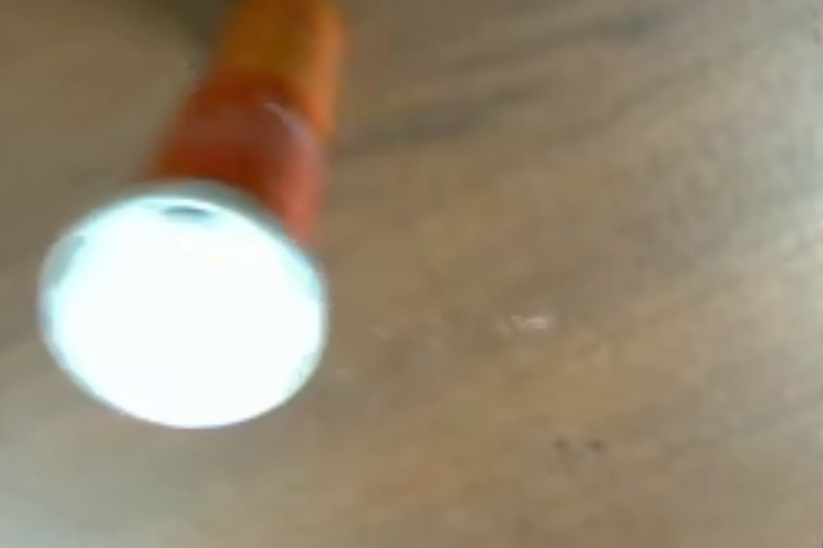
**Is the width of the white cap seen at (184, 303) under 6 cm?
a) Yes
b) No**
a) Yes

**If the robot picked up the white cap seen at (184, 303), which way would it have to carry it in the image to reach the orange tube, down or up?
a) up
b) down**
a) up

